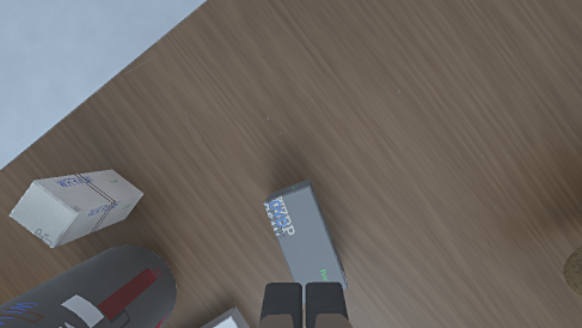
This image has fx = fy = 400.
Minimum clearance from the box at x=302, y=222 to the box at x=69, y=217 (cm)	7
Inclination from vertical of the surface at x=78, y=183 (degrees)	0
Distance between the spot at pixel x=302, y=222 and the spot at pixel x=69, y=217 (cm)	10
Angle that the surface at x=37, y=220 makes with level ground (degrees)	0
